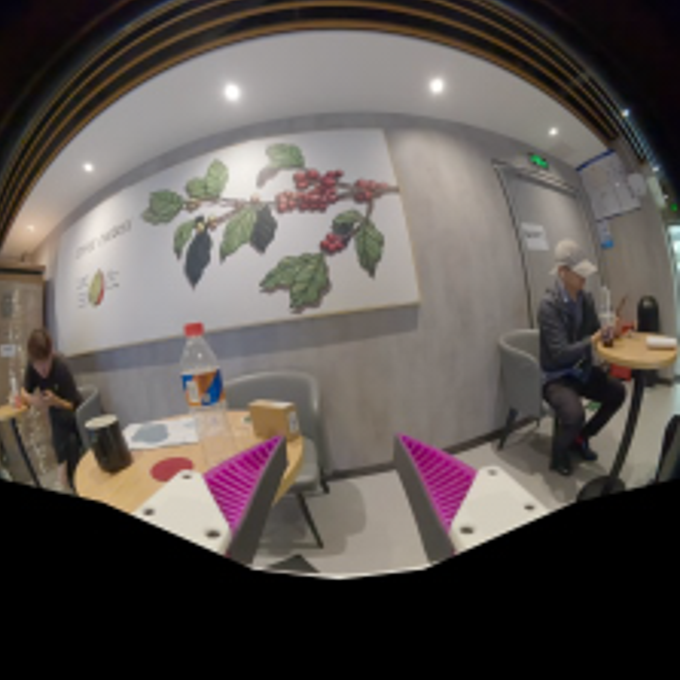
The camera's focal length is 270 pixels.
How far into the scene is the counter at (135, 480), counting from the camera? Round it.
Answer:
~31 cm
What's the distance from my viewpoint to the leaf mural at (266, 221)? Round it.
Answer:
~137 cm
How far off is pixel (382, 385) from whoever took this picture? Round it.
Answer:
~155 cm
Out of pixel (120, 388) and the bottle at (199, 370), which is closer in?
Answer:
the bottle at (199, 370)
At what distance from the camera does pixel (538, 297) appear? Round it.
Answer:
~165 cm
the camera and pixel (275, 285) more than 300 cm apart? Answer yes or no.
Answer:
no
